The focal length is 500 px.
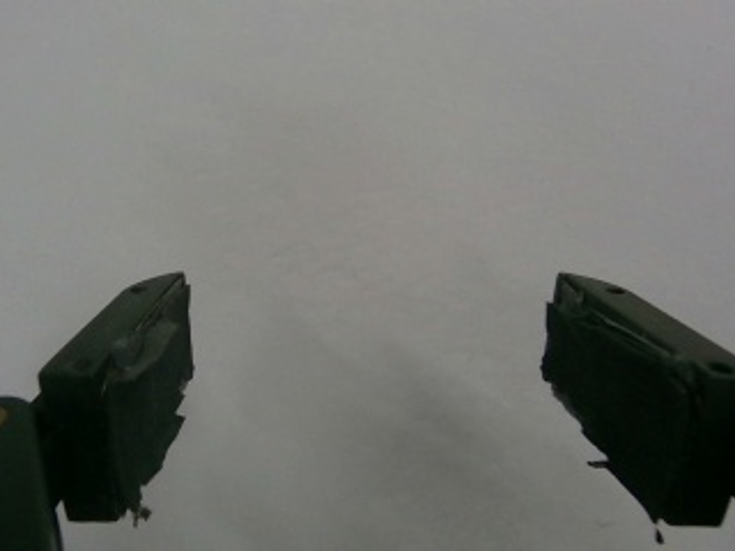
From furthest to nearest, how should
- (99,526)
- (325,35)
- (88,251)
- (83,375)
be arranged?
(325,35), (88,251), (99,526), (83,375)

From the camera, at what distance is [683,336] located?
0.248 ft

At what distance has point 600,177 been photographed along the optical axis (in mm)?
185

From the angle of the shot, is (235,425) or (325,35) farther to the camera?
(325,35)

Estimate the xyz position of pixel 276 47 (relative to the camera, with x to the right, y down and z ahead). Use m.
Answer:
(-0.033, -0.083, 0.179)

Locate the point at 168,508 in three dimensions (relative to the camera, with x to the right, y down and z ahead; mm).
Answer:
(-47, 55, 114)

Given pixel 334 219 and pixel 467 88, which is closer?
pixel 334 219

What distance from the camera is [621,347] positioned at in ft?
0.26

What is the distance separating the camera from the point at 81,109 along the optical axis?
150mm

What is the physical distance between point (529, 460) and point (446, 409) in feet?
0.08

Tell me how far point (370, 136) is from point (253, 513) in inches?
4.77

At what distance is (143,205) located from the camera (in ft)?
0.47

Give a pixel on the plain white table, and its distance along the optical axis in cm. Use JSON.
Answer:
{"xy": [357, 150], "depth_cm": 16.8}

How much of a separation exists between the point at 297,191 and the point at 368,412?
2.77 inches

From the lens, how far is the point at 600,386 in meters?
0.08

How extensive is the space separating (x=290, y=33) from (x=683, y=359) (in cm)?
16.8

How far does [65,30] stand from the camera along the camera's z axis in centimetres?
16.1

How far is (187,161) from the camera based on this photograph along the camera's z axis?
0.15m
